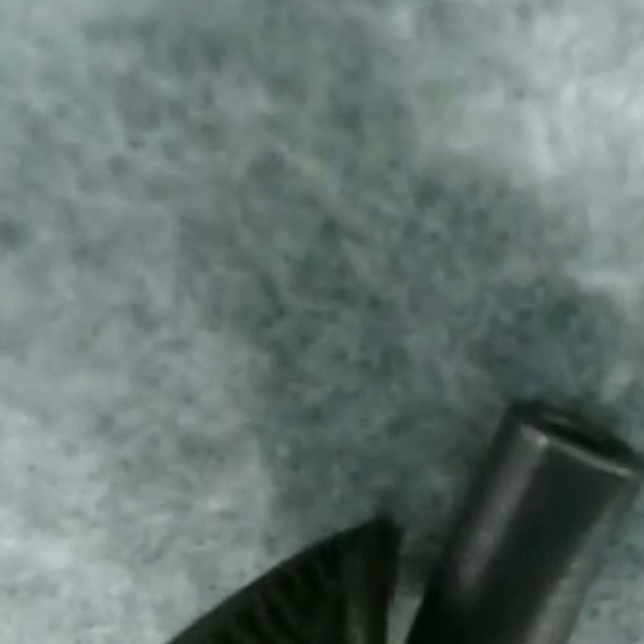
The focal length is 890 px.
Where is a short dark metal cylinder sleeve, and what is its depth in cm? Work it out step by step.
Position in the image: (526, 556)
Opposite edges: (451, 530), (586, 594)
Apparent size = sqrt((586 - 451)^2 + (594 - 530)^2) = 149 px
True size: about 1.8 cm
Distance = focal length * true size / apparent size = 890 * 1.8 / 149 = 10.8 cm
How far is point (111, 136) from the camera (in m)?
0.108
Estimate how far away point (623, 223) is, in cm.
10.3
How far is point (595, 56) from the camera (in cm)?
9.8
